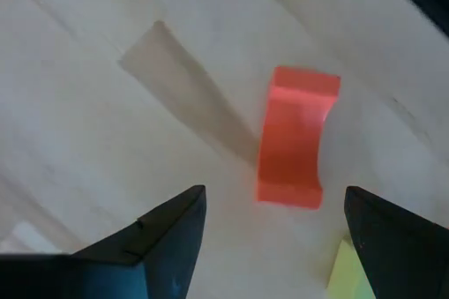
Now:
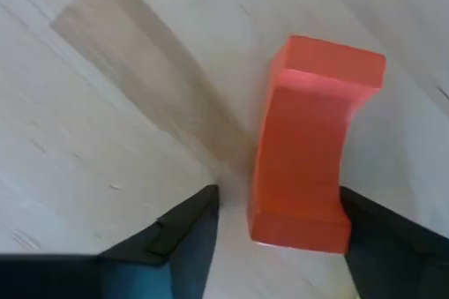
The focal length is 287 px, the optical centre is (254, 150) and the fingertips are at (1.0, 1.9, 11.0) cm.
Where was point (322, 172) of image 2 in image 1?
[305, 157]
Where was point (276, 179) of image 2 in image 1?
[272, 161]
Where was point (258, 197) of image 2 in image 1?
[260, 176]
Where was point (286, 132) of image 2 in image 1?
[279, 130]
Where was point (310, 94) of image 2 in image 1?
[294, 105]
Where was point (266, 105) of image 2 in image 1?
[265, 113]
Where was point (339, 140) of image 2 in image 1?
[316, 134]
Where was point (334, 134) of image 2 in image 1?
[312, 130]
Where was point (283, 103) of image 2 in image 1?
[277, 111]
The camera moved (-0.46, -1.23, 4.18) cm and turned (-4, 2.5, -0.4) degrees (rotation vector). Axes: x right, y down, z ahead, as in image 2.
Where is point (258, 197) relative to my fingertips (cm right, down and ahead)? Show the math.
Match in image 1: (260, 176)
Lens distortion: small
With the camera's turn undone = (260, 176) rotated by (4, -2.5, 0.4) degrees = (247, 156)
Disparity in y = 156 - 197 = -41 px
Pixels from centre = 156 - 150 = 6 px
Depth = (focal length · move down - pixels from centre · move ahead) / disparity = (287 · (-1.23) - 6 · 4.18) / (-41) = (-353.01 - 25.08) / (-41) = -378.09 / (-41) = 9.2 cm
Right of the camera = (x - centre x) · depth / focal length = (258 - 254) · 9.2 / 287 = 0.1 cm
Down from the camera = (y - centre y) · depth / focal length = (197 - 150) · 9.2 / 287 = 1.5 cm
From the fingertips = (right, down, depth) - fingertips = (0.1, 1.5, 9.2) - (1.0, 1.9, 11.0) = (-0.9, -0.4, -1.8) cm
Between the fingers? yes
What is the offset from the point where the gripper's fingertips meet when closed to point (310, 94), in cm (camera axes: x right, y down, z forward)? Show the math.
Match in image 1: (294, 105)
Lens distortion: small
With the camera's turn undone = (294, 105) rotated by (4, -2.5, 0.4) degrees = (282, 85)
Disparity in x = 282 - 310 = -28 px
Pixels from centre = 282 - 254 = 28 px
Depth = (focal length · move right - pixels from centre · move ahead) / disparity = (287 · (-0.46) - 28 · 4.18) / (-28) = (-132.02 - 117.04) / (-28) = -249.06 / (-28) = 8.9 cm
Right of the camera = (x - centre x) · depth / focal length = (310 - 254) · 8.9 / 287 = 1.7 cm
Down from the camera = (y - centre y) · depth / focal length = (94 - 150) · 8.9 / 287 = -1.7 cm
From the fingertips = (right, down, depth) - fingertips = (1.7, -1.7, 8.9) - (1.0, 1.9, 11.0) = (0.7, -3.6, -2.1) cm
Between the fingers? no
